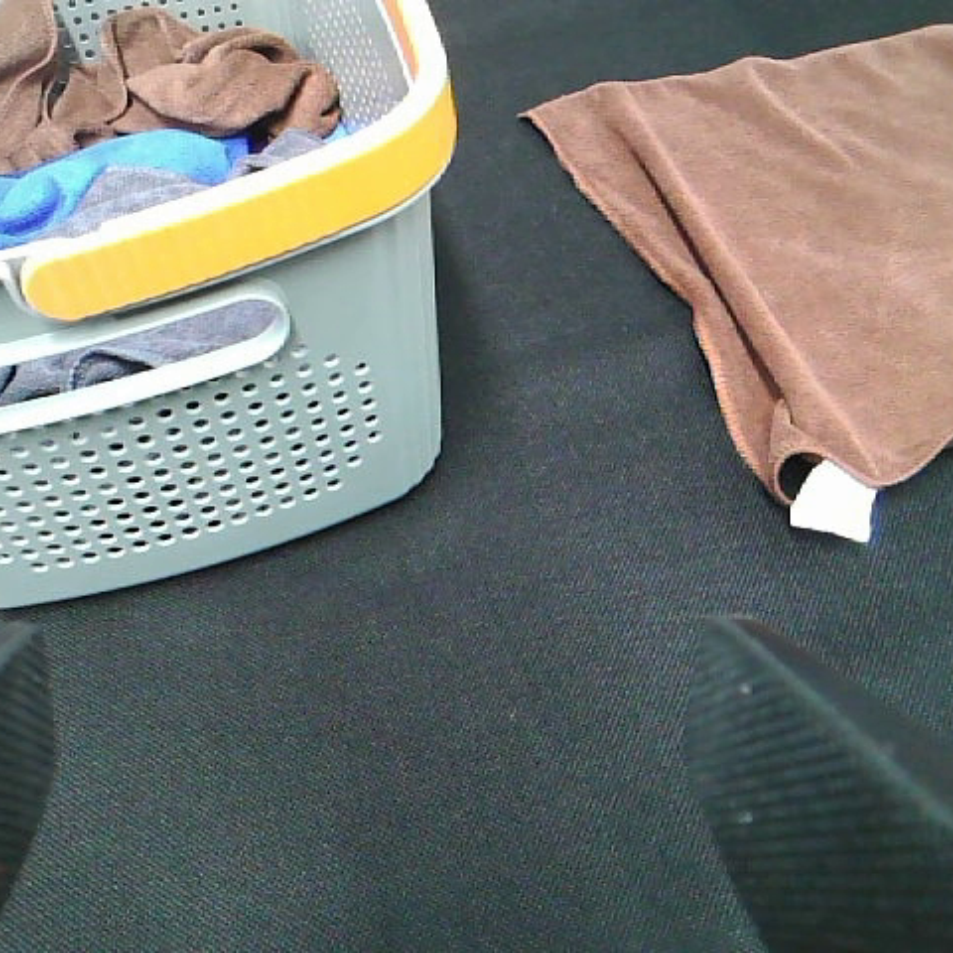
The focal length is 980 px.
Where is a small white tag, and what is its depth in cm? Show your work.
Position in the image: (832, 505)
Endpoints: (828, 532), (842, 471)
Apparent size = sqrt((842 - 828)^2 + (532 - 471)^2) = 63 px
True size: about 2.6 cm
Depth = focal length * true size / apparent size = 980 * 2.6 / 63 = 40.4 cm
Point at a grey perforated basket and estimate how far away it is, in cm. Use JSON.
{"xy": [215, 457], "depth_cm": 37.2}
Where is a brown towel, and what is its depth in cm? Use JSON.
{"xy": [165, 74], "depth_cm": 53.8}
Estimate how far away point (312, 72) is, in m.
0.541
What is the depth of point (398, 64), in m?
0.371
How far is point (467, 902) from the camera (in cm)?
33.3
